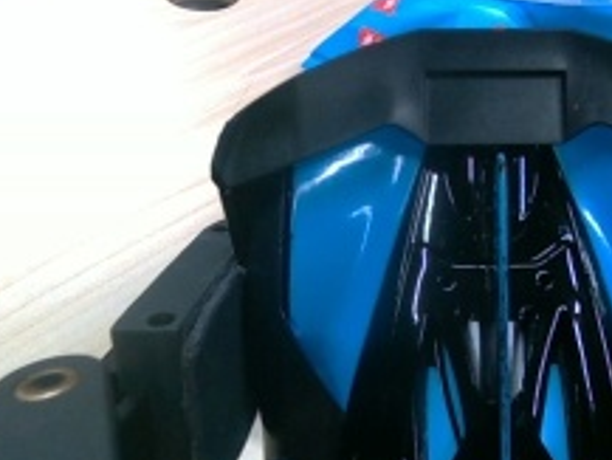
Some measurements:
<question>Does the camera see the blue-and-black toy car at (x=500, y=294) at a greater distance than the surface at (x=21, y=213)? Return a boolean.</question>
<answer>False</answer>
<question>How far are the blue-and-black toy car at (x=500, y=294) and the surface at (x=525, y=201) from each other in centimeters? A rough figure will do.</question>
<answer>The 3D distance between the blue-and-black toy car at (x=500, y=294) and the surface at (x=525, y=201) comes to 1 cm.</answer>
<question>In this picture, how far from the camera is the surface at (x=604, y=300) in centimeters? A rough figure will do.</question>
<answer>The camera sees the surface at (x=604, y=300) at a depth of 7 cm.</answer>
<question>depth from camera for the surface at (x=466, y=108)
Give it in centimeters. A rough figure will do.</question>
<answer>The surface at (x=466, y=108) has a depth from the camera of 7 cm.</answer>
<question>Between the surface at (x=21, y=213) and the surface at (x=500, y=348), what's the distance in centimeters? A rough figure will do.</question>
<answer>A straight line from the surface at (x=21, y=213) to the surface at (x=500, y=348) would be 26 cm long.</answer>
